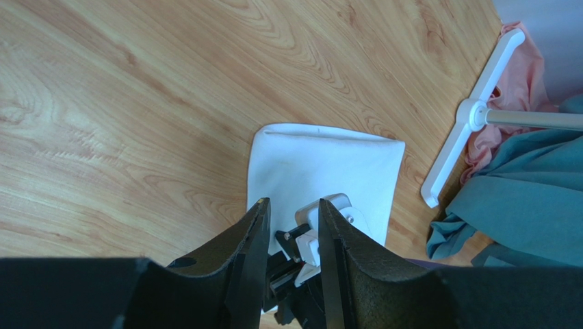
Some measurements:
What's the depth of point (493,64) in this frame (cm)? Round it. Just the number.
54

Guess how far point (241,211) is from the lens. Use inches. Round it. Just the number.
14

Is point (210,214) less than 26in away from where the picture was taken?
Yes.

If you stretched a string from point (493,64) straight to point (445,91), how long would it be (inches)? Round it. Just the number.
5

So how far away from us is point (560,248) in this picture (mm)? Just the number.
404

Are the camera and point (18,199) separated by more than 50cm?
No.

